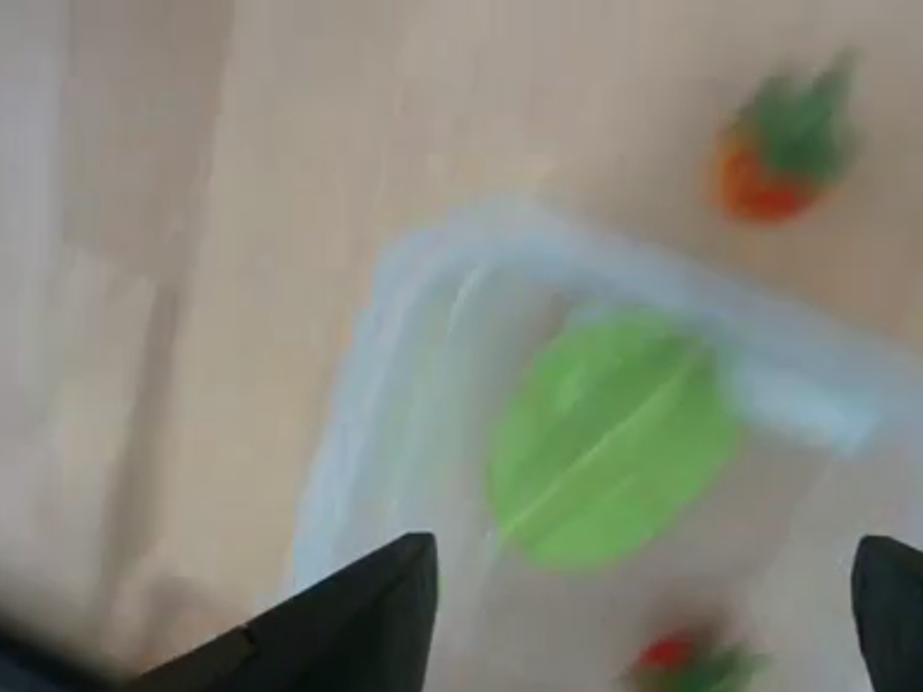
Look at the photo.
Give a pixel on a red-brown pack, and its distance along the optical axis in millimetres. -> I can't answer that: there isn't a red-brown pack in the photo.
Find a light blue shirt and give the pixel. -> I can't answer that: there isn't a light blue shirt in the photo.
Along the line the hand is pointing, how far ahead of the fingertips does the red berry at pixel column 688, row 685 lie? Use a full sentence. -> For the fingertips to be even with the red berry at pixel column 688, row 685, the arm must advance 108 millimeters.
